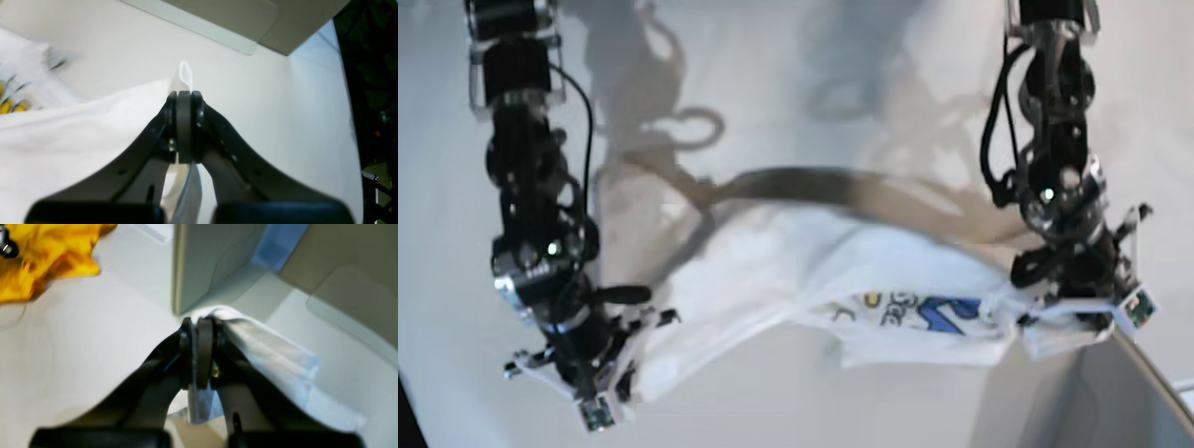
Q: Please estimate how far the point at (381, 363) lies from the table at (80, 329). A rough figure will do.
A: Around 616 mm
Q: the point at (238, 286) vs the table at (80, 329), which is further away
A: The point at (238, 286)
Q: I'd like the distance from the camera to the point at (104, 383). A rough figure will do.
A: Around 264 mm
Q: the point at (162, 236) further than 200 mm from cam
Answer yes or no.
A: Yes
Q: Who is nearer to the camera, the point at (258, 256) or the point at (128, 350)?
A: The point at (128, 350)
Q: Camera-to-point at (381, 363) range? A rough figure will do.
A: Around 355 mm
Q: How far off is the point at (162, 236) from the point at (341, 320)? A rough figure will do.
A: Around 512 mm
